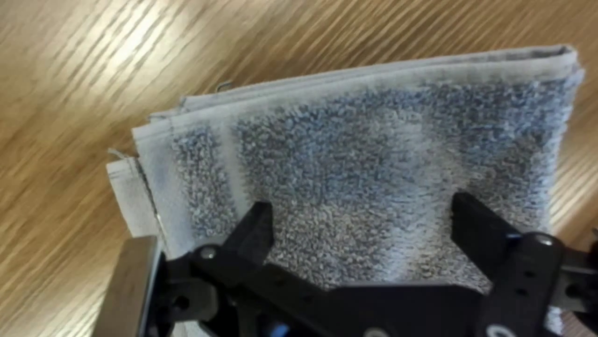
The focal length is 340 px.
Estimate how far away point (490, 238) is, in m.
0.128
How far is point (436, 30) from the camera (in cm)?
14.8
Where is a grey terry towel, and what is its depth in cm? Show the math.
Location: (337, 158)
Endpoints: (155, 208), (555, 163)
Span in the image = sqrt((555 - 155)^2 + (208 - 163)^2) = 403 px
Real span: about 17.7 cm
Depth = focal length * real span / span in the image = 340 * 17.7 / 403 = 14.9 cm
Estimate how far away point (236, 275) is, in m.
0.099
